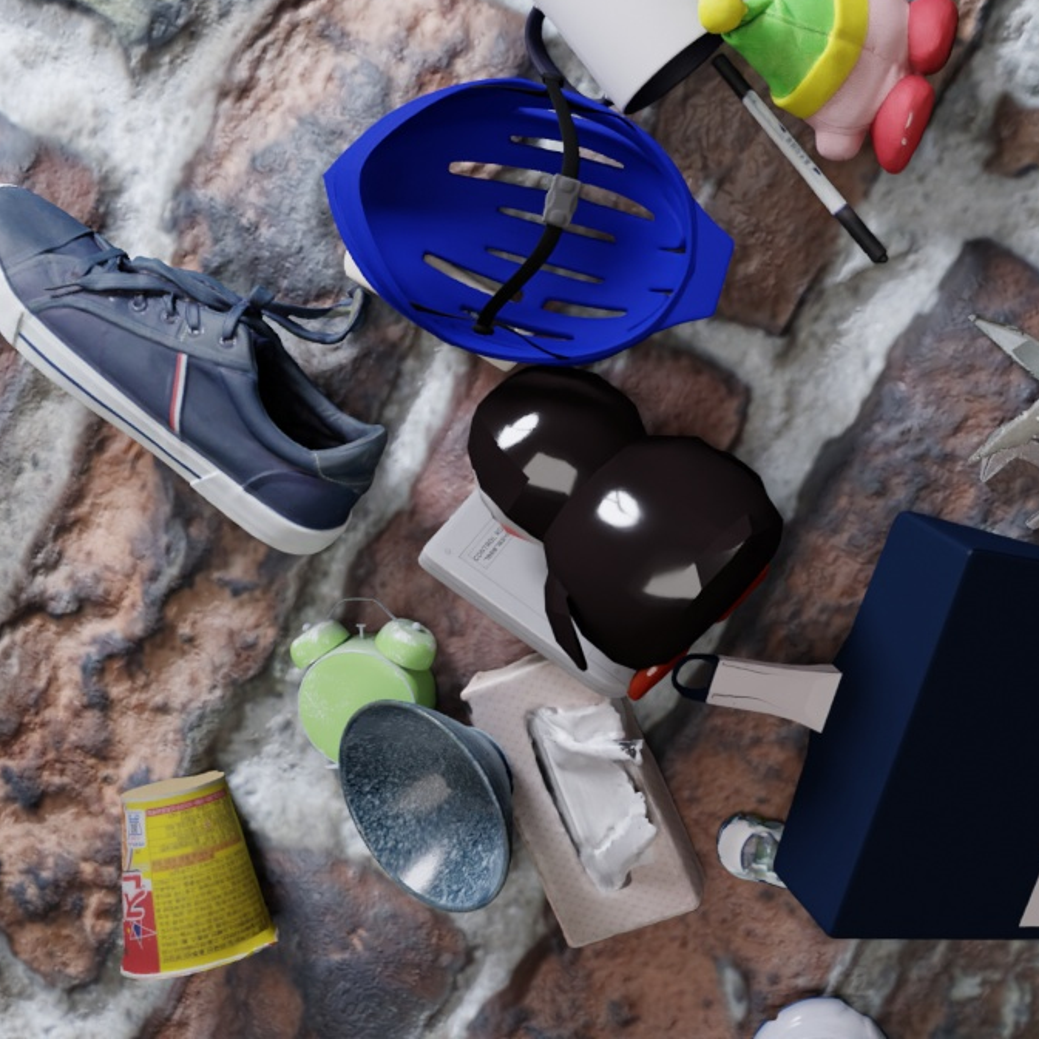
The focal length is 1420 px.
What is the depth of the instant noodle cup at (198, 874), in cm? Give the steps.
Opposite edges: (199, 773), (198, 971)
Physical span across the line of sight ~ 12.9 cm
Span in pixels = sqrt((199 - 198)**2 + (971 - 773)**2) = 198 px
Depth = focal length * physical span / span in pixels = 1420 * 12.9 / 198 = 92.5 cm
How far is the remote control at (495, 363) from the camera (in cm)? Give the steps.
Opposite edges: (342, 261), (509, 372)
Physical span across the line of sight ~ 12.1 cm
Span in pixels = sqrt((509 - 342)**2 + (372 - 261)**2) = 201 px
Depth = focal length * physical span / span in pixels = 1420 * 12.1 / 201 = 85.5 cm
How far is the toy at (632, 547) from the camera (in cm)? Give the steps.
Opposite edges: (495, 387), (716, 623)
Physical span across the line of sight ~ 18.2 cm
Span in pixels = sqrt((716 - 495)**2 + (623 - 387)**2) = 323 px
Depth = focal length * physical span / span in pixels = 1420 * 18.2 / 323 = 80.0 cm
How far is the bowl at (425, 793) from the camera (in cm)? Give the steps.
Opposite edges: (432, 708), (432, 908)
Physical span across the line of sight ~ 12.0 cm
Span in pixels = 908 - 708 = 200 px
Depth = focal length * physical span / span in pixels = 1420 * 12.0 / 200 = 85.2 cm
